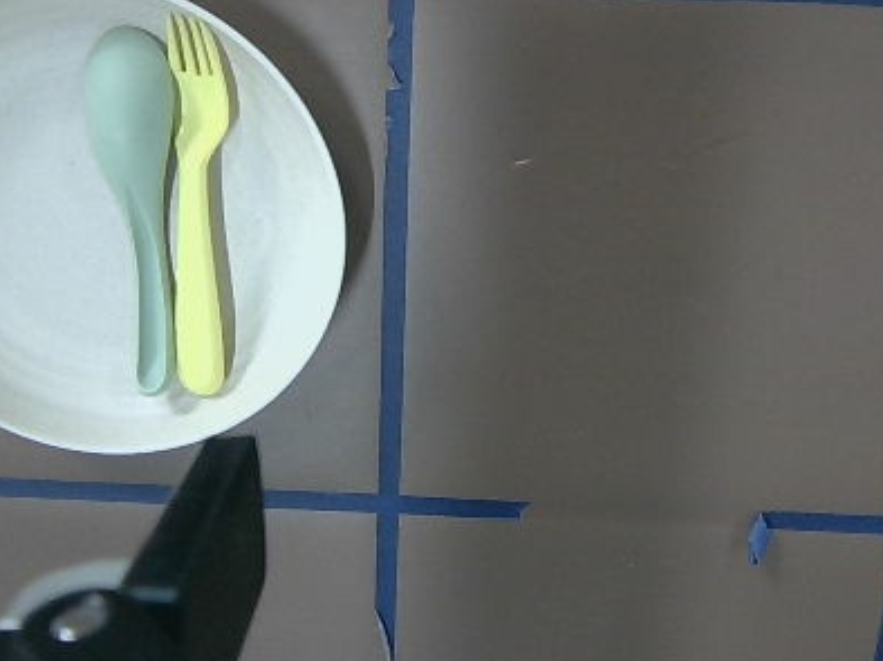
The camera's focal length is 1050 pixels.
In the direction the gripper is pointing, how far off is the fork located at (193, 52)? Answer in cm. 26.1 cm
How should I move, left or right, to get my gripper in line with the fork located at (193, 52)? left
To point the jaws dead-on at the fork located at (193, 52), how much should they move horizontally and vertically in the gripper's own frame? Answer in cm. 13.6 cm to the left, 4.5 cm up
